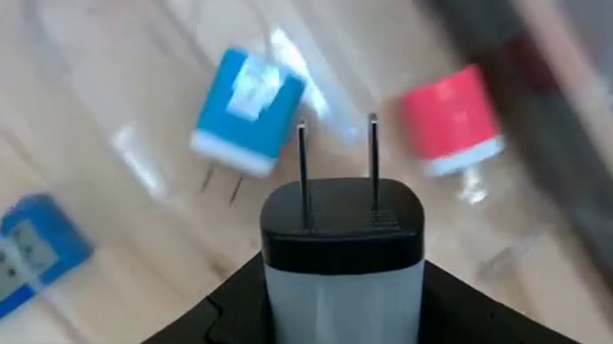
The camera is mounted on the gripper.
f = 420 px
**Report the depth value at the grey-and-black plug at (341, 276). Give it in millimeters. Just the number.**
71

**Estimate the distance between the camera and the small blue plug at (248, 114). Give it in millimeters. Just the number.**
149

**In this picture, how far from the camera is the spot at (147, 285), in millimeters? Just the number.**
191

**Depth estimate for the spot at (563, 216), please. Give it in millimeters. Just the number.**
196

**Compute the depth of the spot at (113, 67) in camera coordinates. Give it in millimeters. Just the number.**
180

